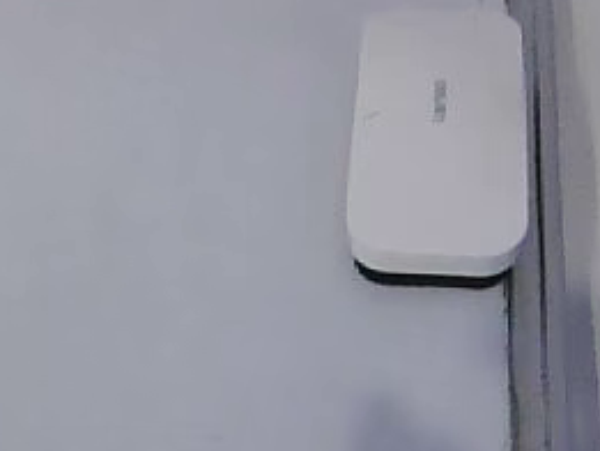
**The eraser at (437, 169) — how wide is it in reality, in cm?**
about 6.3 centimeters

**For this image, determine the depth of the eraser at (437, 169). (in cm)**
about 40.5 centimeters

